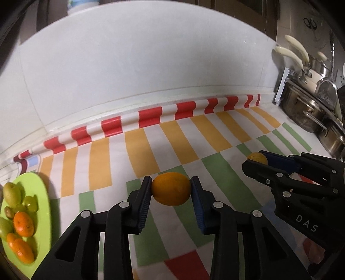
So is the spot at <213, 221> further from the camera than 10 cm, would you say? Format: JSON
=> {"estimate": false}
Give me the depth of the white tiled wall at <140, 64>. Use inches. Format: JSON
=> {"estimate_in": 7.5}
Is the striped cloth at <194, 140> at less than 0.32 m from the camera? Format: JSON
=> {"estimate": true}
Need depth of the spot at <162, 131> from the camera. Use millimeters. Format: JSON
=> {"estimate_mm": 248}
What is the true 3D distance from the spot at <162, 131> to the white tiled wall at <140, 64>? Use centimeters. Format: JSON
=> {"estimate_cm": 12.9}
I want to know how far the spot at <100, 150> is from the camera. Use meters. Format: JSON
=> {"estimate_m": 0.212}
